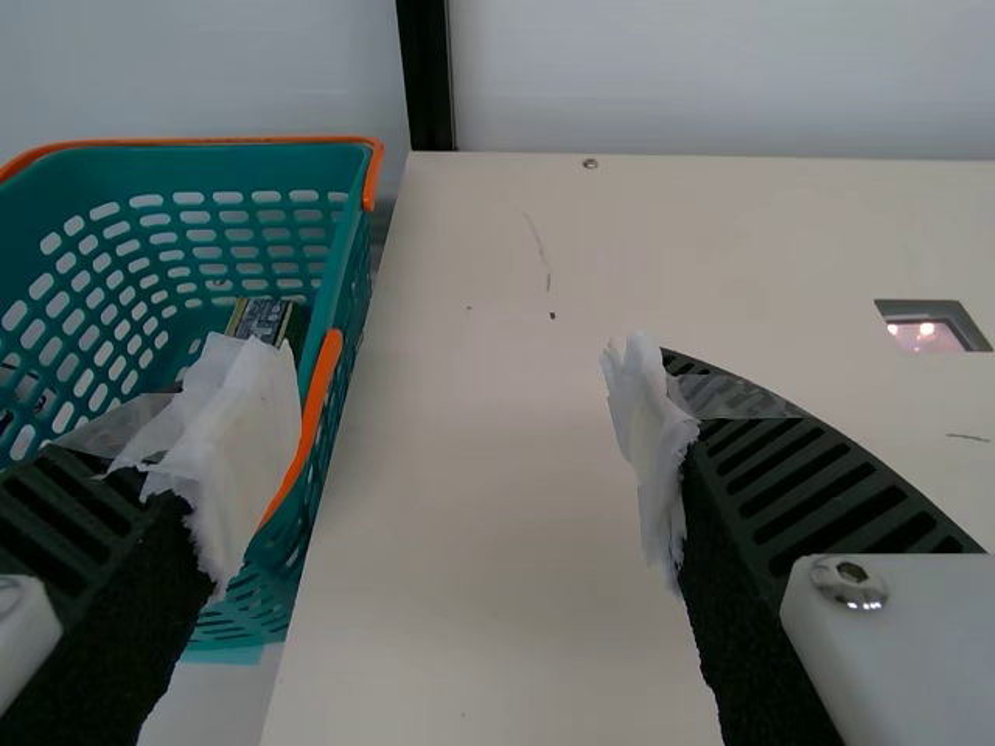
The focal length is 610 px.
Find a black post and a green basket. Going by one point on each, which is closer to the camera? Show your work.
Black post: at (423, 80), depth ≈ 54.0 cm
Green basket: at (345, 233), depth ≈ 38.5 cm
Comparison: 38.5 < 54.0
Answer: green basket
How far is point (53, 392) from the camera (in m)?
0.45
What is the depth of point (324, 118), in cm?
61.5
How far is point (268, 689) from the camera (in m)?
0.40
